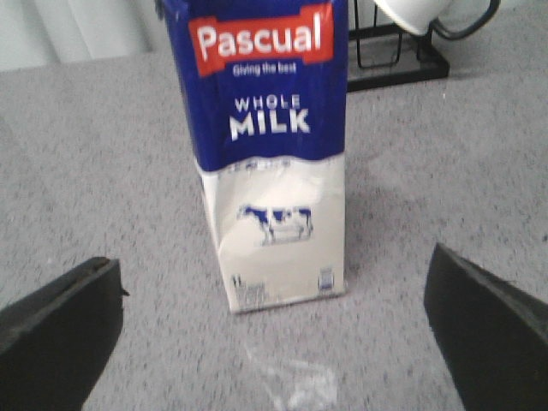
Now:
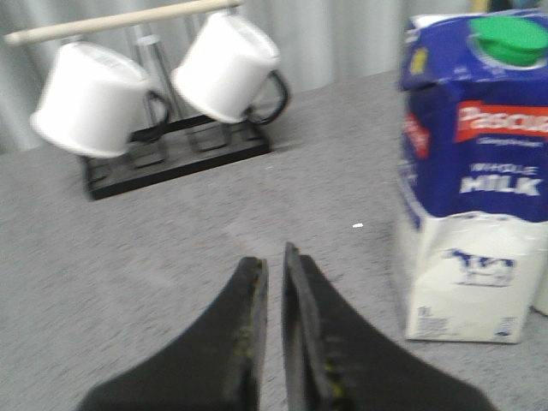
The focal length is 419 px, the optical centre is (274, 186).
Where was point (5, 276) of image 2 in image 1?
[166, 170]
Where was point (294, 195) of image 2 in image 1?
[481, 130]
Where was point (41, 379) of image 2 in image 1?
[206, 277]
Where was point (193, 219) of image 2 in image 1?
[356, 141]
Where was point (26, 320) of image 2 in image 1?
[188, 216]
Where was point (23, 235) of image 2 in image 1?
[180, 133]
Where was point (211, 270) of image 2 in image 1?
[382, 199]
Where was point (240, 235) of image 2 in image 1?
[413, 166]
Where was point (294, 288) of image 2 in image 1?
on the gripper
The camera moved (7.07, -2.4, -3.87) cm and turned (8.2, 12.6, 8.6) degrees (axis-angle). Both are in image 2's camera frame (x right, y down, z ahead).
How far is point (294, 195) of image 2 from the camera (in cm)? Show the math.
In image 1: (481, 130)
Lens distortion: small
With the camera's turn undone = (481, 130) rotated by (-8.2, -12.6, -8.6) degrees = (369, 171)
Parallax in x = 369 − 294 = 75 px
Pixels from centre = 369 − 274 = 95 px
Depth = (focal length × move right − pixels from centre × move ahead) / parallax = (419 × 7.07 − 95 × (-3.87)) / 75 = (2962.33 − (-367.65)) / 75 = 3329.98 / 75 = 44.4 cm
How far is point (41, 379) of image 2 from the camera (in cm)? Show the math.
In image 1: (206, 277)
Lens distortion: small
With the camera's turn undone = (206, 277) rotated by (-8.2, -12.6, -8.6) degrees = (122, 368)
Parallax in x = 122 − 41 = 81 px
Pixels from centre = 122 − 274 = -152 px
Depth = (focal length × move right − pixels from centre × move ahead) / parallax = (419 × 7.07 − (-152) × (-3.87)) / 81 = (2962.33 − 588.24) / 81 = 2374.09 / 81 = 29.3 cm
